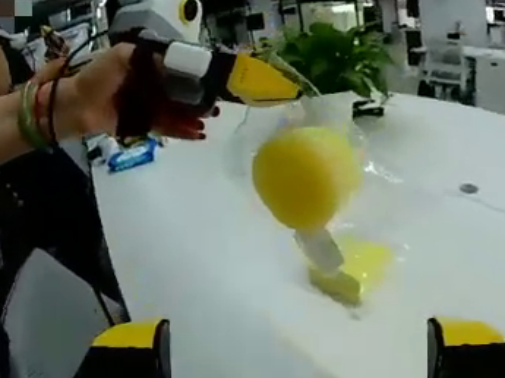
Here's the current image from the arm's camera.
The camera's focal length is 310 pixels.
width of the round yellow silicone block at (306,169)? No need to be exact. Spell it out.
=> Eight centimetres
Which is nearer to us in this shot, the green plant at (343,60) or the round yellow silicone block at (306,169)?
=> The round yellow silicone block
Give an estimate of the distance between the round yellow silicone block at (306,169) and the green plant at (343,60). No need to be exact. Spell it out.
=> Sixty-three centimetres
